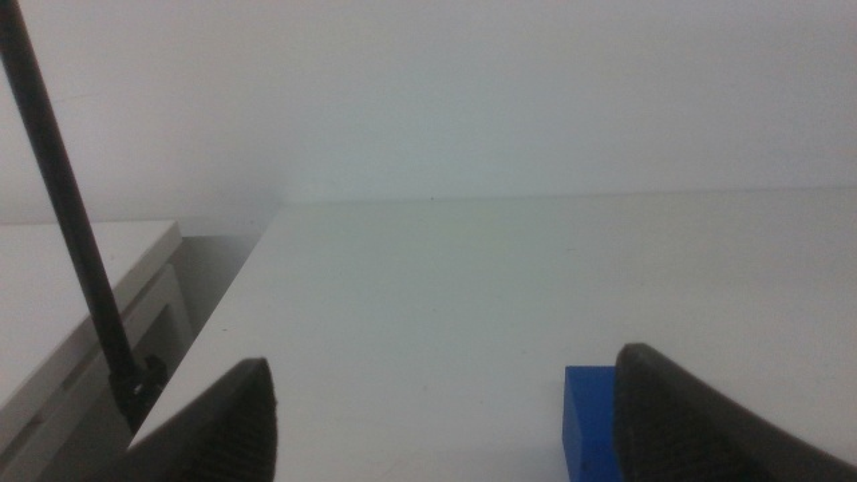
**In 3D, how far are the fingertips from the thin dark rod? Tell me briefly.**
approx 0.386 m

